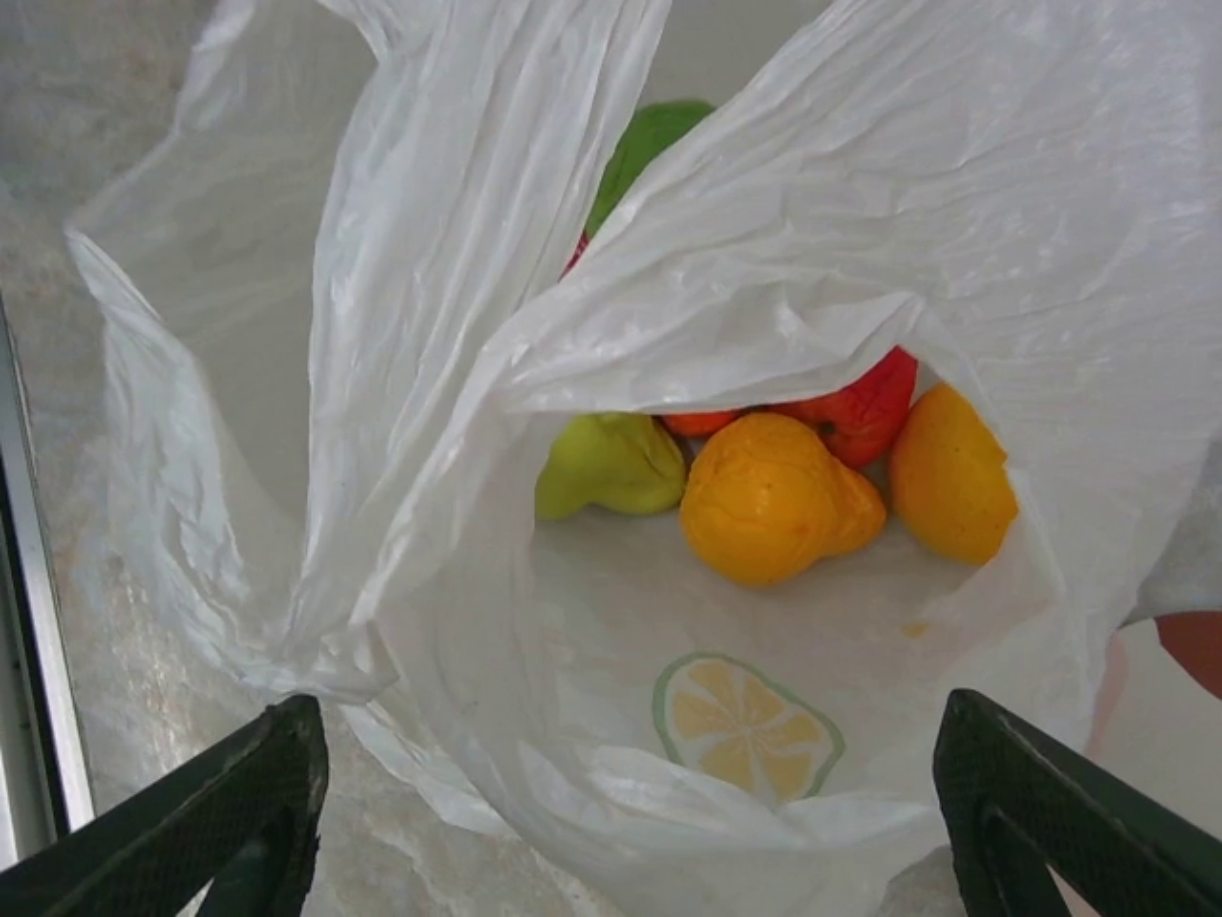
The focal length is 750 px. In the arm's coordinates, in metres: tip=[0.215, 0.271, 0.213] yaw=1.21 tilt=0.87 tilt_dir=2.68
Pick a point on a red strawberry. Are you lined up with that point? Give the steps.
Red strawberry: pixel (869, 407)
Spot straight below the gripper: (566, 765)
Error right in the image ~ 0.112 m
Error up in the image ~ 0.130 m
Image right, in the arm's axes = (cos(yaw), sin(yaw)) = (cos(1.21), sin(1.21)) = (0.353, 0.936)
Image up, in the arm's axes = (-sin(yaw), cos(yaw)) = (-0.936, 0.353)
Move = error right * image right + error up * image up = 0.112 * (0.353, 0.936) + 0.130 * (-0.936, 0.353) = (-0.082, 0.151) m
Target = tip + move = (0.215, 0.271) + (-0.082, 0.151) = (0.133, 0.422) m
Distance to move = sqrt((-0.082)**2 + 0.151**2) = 0.172 m
Lined up (within 0.02 m)? 0.172 >= 0.02, so no
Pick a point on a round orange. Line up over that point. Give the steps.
Round orange: pixel (951, 478)
Spot straight below the gripper: (566, 765)
Error right in the image ~ 0.139 m
Error up in the image ~ 0.099 m
Image right, in the arm's axes = (cos(yaw), sin(yaw)) = (cos(1.21), sin(1.21)) = (0.353, 0.936)
Image up, in the arm's axes = (-sin(yaw), cos(yaw)) = (-0.936, 0.353)
Move = error right * image right + error up * image up = 0.139 * (0.353, 0.936) + 0.099 * (-0.936, 0.353) = (-0.044, 0.165) m
Target = tip + move = (0.215, 0.271) + (-0.044, 0.165) = (0.171, 0.436) m
Distance to move = sqrt((-0.044)**2 + 0.165**2) = 0.171 m
Lined up already (within 0.02 m)? 0.171 >= 0.02, so no
